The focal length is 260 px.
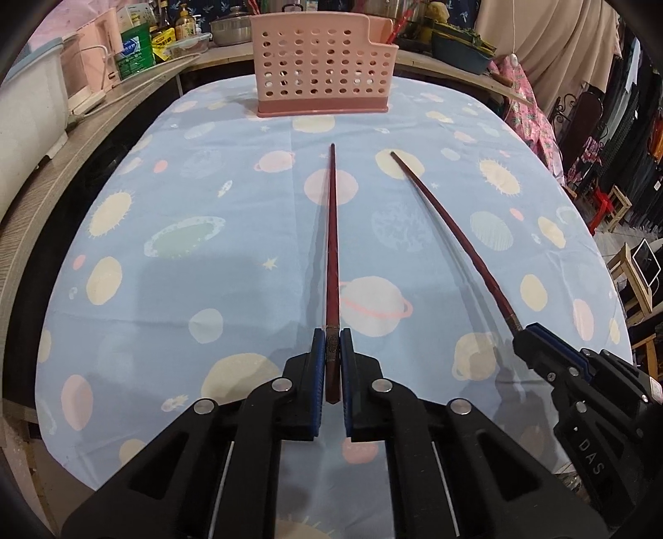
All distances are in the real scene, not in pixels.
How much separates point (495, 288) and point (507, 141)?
33.8 centimetres

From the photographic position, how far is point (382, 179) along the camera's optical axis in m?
0.223

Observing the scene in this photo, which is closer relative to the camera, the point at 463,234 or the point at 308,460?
the point at 308,460

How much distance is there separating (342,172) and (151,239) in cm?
18.2

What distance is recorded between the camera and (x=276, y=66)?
0.230 metres

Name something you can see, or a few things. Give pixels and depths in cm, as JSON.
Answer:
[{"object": "tabletop", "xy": [166, 291], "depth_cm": 15.4}, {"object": "pink basket", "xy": [323, 62], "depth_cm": 23.4}]

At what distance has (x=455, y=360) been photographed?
0.141 metres

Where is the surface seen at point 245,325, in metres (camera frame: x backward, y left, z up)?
(-0.147, 0.053, -0.035)

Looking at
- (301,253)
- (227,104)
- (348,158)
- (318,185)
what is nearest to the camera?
(301,253)

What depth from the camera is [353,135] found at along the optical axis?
261mm

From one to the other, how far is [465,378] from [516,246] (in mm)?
140

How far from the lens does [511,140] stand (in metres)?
0.324

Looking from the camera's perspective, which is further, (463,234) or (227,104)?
(227,104)

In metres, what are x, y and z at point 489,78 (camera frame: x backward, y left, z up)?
(-0.630, -0.609, 0.736)

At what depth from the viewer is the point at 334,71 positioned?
0.247 metres

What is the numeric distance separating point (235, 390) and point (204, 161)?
0.742 feet

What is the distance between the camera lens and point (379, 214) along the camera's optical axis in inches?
7.85

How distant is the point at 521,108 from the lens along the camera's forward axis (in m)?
0.631
